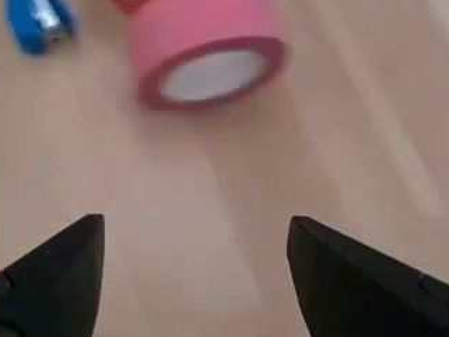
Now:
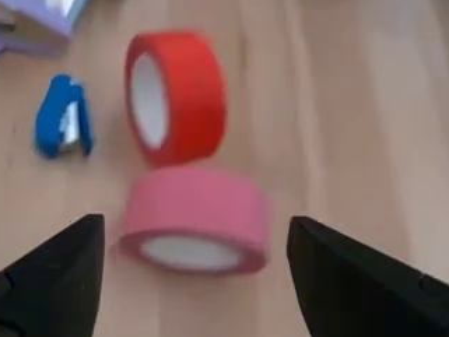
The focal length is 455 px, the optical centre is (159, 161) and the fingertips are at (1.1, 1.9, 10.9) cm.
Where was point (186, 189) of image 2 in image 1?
[178, 8]
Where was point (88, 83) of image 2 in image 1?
out of view
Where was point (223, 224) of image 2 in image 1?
[232, 29]
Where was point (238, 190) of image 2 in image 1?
out of view
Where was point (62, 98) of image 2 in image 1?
out of view
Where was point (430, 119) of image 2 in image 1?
out of view
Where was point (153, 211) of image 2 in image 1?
[154, 46]
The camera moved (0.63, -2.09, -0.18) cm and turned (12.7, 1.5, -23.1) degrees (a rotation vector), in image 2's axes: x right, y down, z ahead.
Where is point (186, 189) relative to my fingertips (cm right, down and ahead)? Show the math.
Same point in image 1: (178, 8)
Lens distortion: small
Corrected for the turn = (178, 8) rotated by (-12.7, -1.5, 23.1) degrees = (202, 128)
Parallax in y = 128 - 189 = -61 px
Pixels from centre = 128 - 161 = -33 px
Depth = (focal length × move down - pixels from centre × move ahead) / parallax = (455 × (-2.09) - (-33) × (-0.18)) / (-61) = (-950.95 - 5.94) / (-61) = -956.89 / (-61) = 15.7 cm
Right of the camera = (x - centre x) × depth / focal length = (186 - 159) × 15.7 / 455 = 0.9 cm
Down from the camera = (y - centre y) × depth / focal length = (189 - 161) × 15.7 / 455 = 1.0 cm
From the fingertips = (right, down, depth) - fingertips = (0.9, 1.0, 15.7) - (1.1, 1.9, 10.9) = (-0.2, -0.9, 4.8) cm
Between the fingers? no
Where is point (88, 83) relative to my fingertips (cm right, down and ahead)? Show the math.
Same point in image 1: out of view, so can't triangulate
Depth by eye ≈ 24.3 cm
Right of the camera = (x - centre x) × depth / focal length = (88 - 159) × 24.3 / 455 = -3.8 cm
Down from the camera = (y - centre y) × depth / focal length = (83 - 161) × 24.3 / 455 = -4.2 cm
From the fingertips = (right, down, depth) - fingertips = (-3.8, -4.2, 24.3) - (1.1, 1.9, 10.9) = (-4.9, -6.1, 13.4) cm
Between the fingers? no
